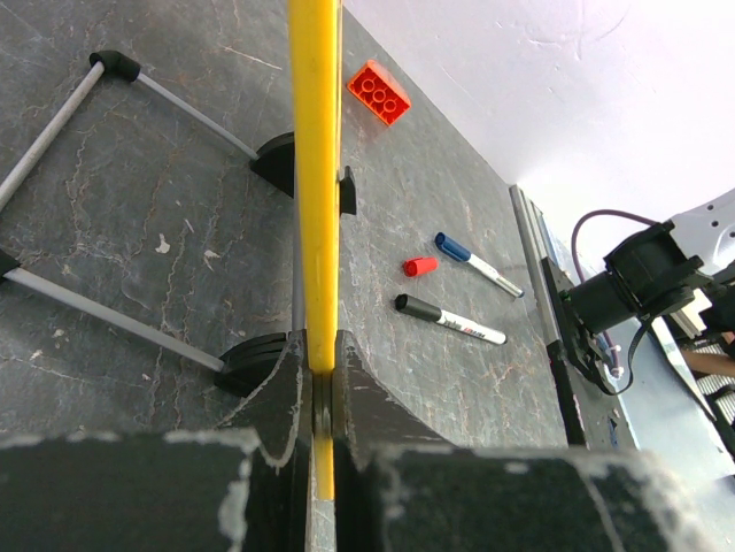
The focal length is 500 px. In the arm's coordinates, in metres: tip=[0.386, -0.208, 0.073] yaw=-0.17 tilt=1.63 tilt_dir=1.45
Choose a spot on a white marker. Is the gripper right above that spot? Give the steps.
White marker: at (410, 305)
Spot straight below the gripper: (211, 426)
Error right in the picture ~ 0.125 m
Error up in the picture ~ 0.126 m
Picture right, in the arm's axes = (cos(yaw), sin(yaw)) = (cos(-0.17), sin(-0.17)) = (0.986, -0.169)
Picture up, in the arm's axes = (-sin(yaw), cos(yaw)) = (0.169, 0.986)
Move = error right * picture right + error up * picture up = 0.125 * (0.986, -0.169) + 0.126 * (0.169, 0.986) = (0.145, 0.103) m
Target = tip + move = (0.386, -0.208) + (0.145, 0.103) = (0.531, -0.105) m
Length of the move = sqrt(0.145**2 + 0.103**2) = 0.178 m
Lined up (within 0.02 m)? 0.178 >= 0.02, so no
